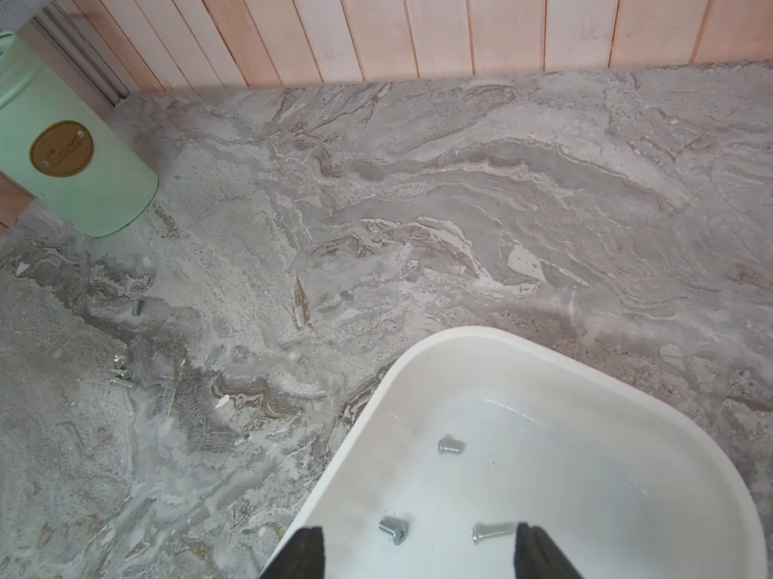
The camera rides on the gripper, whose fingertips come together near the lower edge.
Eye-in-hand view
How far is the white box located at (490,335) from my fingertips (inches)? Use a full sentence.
The gap between the jaw tips and the white box located at (490,335) is about 4.8 inches.

